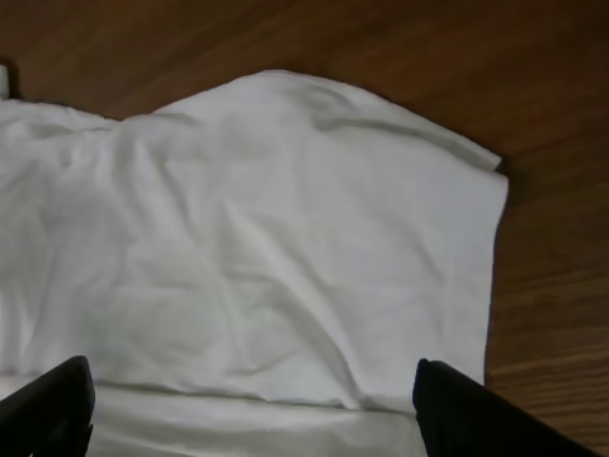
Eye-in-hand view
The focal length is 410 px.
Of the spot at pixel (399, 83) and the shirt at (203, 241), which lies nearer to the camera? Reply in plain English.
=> Of the spot at pixel (399, 83) and the shirt at (203, 241), the one in front from the camera's view is the spot at pixel (399, 83).
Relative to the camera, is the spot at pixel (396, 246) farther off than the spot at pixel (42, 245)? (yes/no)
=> no
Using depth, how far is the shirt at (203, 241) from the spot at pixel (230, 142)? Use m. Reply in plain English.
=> The Euclidean distance from the shirt at (203, 241) to the spot at pixel (230, 142) measures 0.078 metres.
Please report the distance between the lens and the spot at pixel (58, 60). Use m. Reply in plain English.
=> Looking through the camera, the spot at pixel (58, 60) is about 0.352 metres away.
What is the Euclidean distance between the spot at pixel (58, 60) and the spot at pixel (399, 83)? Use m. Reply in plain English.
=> Measured point to point, the spot at pixel (58, 60) and the spot at pixel (399, 83) are 0.302 metres apart.
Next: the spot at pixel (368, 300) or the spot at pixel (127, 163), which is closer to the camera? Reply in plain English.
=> From the camera's viewpoint, the closer of the spot at pixel (368, 300) and the spot at pixel (127, 163) is the spot at pixel (368, 300).
